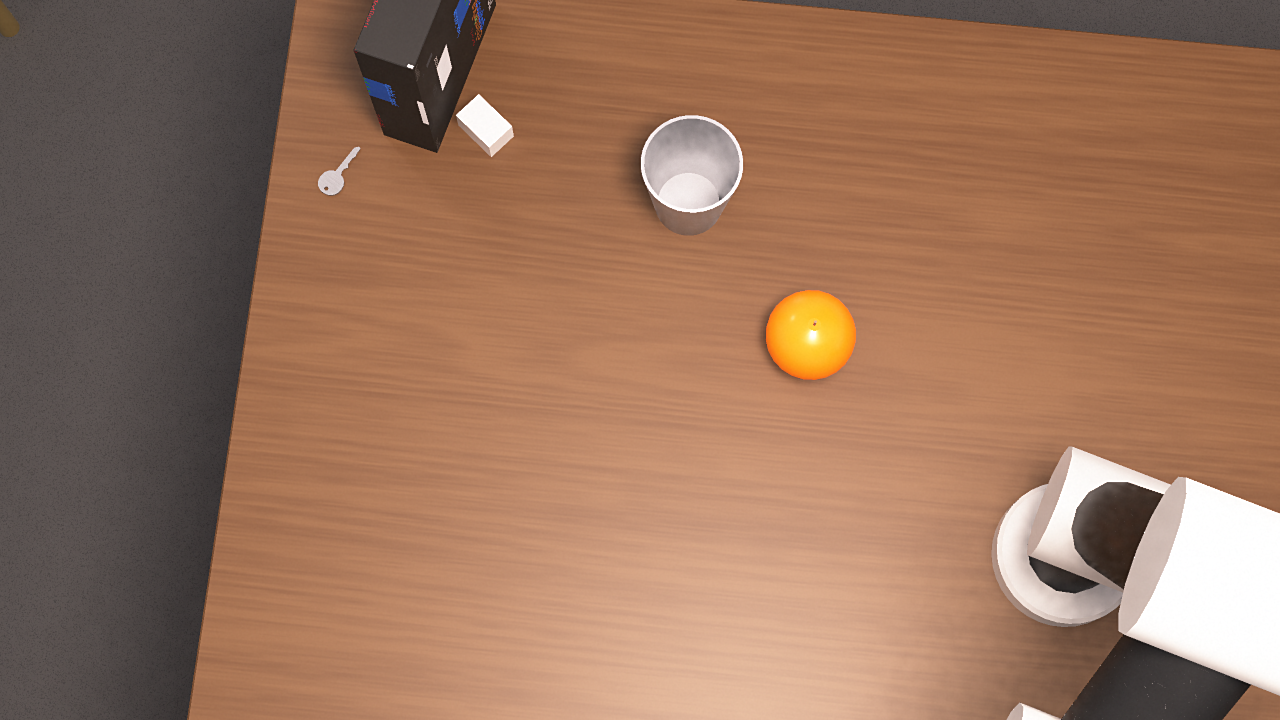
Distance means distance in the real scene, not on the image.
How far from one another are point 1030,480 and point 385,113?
68.2cm

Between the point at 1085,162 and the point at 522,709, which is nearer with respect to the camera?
the point at 522,709

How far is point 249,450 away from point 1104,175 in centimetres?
84.4

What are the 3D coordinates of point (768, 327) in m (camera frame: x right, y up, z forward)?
(0.117, 0.030, 1.778)

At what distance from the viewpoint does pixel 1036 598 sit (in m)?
1.734

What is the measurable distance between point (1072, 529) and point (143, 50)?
1.621 meters

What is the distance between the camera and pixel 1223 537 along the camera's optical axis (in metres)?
1.070

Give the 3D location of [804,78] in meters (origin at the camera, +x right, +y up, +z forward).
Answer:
(0.158, 0.271, 1.886)

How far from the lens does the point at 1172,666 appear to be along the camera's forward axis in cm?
111.4

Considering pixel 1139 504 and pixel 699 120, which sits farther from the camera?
pixel 699 120

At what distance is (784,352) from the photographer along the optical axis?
1760mm

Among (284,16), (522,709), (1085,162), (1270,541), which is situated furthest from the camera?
(284,16)

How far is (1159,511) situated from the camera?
44.90 inches

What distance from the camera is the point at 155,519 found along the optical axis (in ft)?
8.275

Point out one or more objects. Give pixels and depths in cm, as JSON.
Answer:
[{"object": "block", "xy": [485, 125], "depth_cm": 184.5}]

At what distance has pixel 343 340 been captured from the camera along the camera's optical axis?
1.824m

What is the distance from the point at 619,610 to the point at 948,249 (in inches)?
18.08

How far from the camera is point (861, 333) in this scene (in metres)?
1.827
